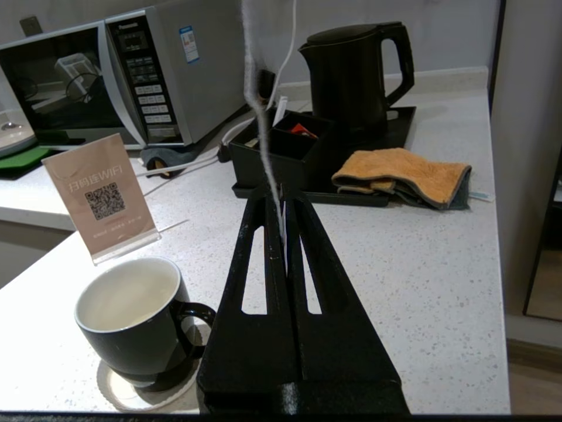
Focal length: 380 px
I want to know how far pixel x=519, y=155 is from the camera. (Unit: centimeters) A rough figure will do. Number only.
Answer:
90
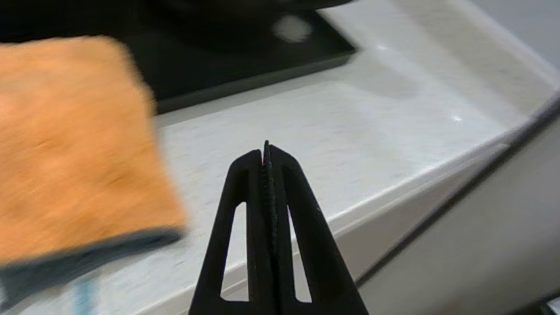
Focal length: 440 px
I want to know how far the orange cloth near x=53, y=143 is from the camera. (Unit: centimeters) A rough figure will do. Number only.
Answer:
23
